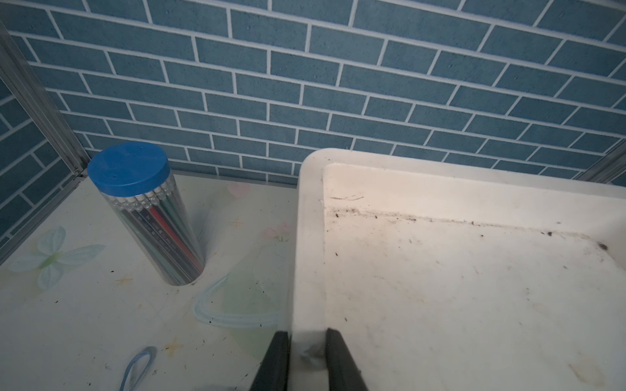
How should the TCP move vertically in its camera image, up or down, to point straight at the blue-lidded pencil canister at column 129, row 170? Up in the wrist-cam view.
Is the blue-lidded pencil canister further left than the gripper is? yes
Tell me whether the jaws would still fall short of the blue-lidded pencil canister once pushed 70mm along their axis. yes
